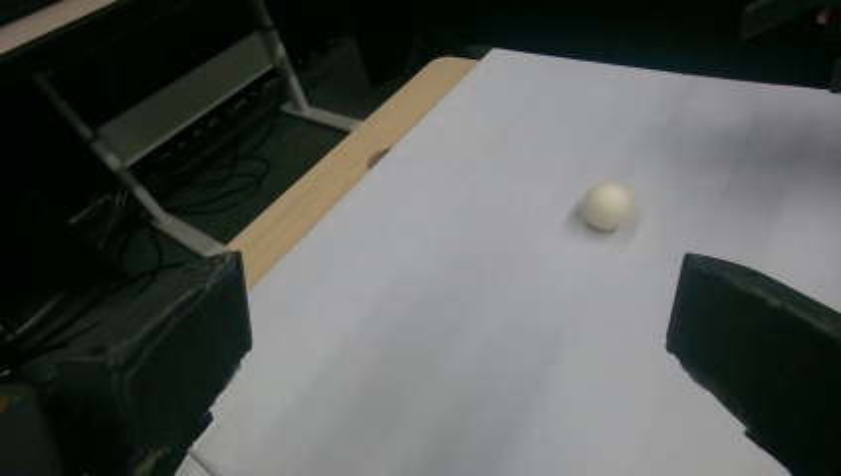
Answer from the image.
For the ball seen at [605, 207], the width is 4.4 cm.
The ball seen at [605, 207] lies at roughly 35.2 cm from the camera.
